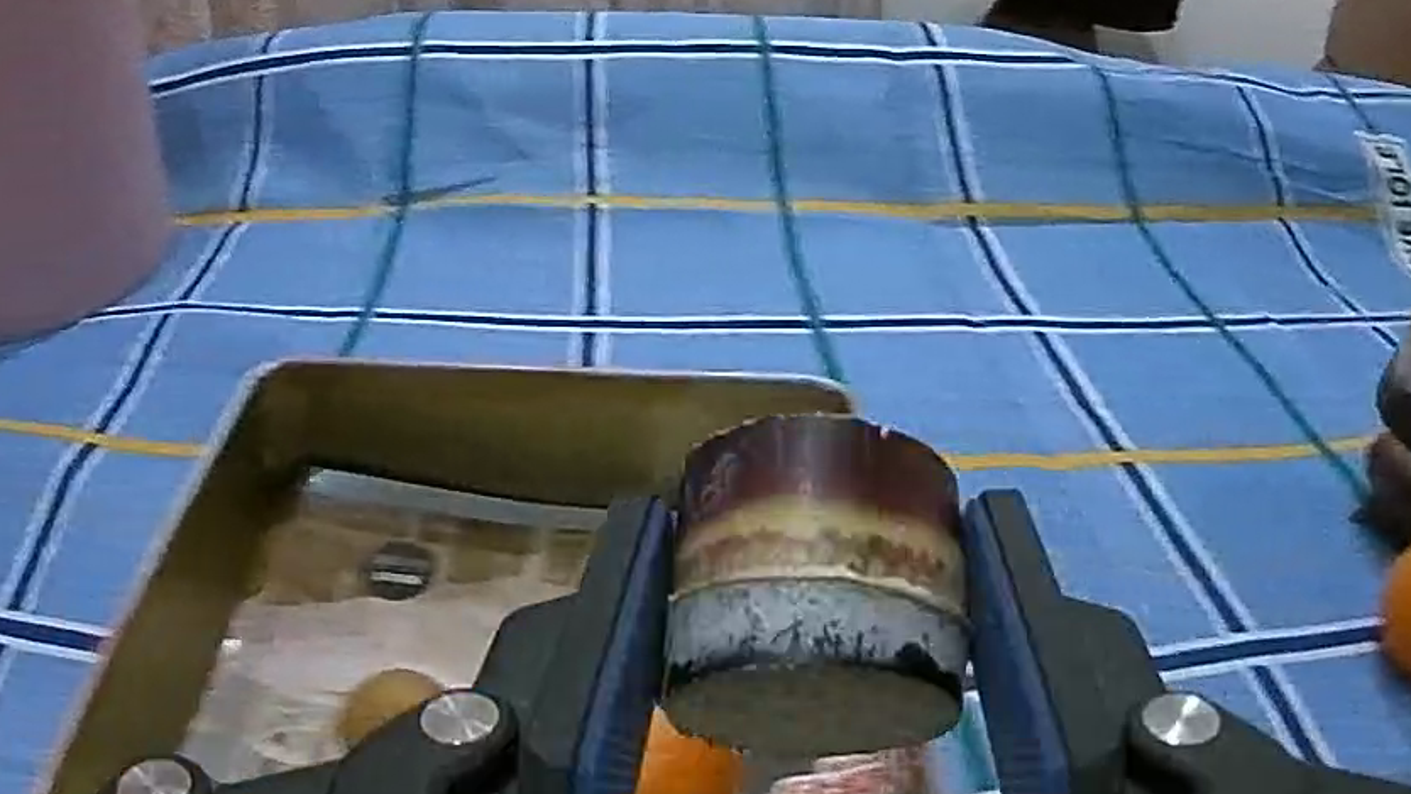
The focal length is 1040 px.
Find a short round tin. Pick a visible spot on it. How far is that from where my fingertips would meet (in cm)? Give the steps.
Where the fingertips would meet: pixel (804, 524), depth ≈ 13.1 cm
Short round tin: pixel (819, 556), depth ≈ 10.3 cm
Ahead = object depth − fingertip depth = 10.3 − 13.1 = -2.8 cm
Right of the fingertips ≈ 0.2 cm
Down from the fingertips ≈ -0.4 cm
Total distance = √(ahead² + right² + down²) = √((-2.8)² + 0.2² + (-0.4)²) = 2.8 cm
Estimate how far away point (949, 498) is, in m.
0.12
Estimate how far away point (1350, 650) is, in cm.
23.0
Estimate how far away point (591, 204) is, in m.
0.41
